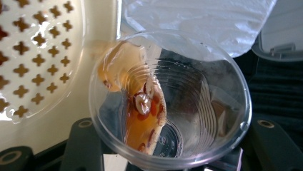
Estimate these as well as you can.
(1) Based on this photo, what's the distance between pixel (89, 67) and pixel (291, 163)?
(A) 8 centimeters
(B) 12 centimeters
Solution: B
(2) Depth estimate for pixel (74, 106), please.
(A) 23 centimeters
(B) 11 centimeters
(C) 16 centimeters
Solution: B
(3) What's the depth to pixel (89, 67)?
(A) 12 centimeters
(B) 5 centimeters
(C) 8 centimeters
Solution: A
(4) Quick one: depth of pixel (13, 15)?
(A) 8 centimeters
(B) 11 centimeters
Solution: A
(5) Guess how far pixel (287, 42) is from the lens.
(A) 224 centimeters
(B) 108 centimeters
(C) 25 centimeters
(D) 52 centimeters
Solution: C
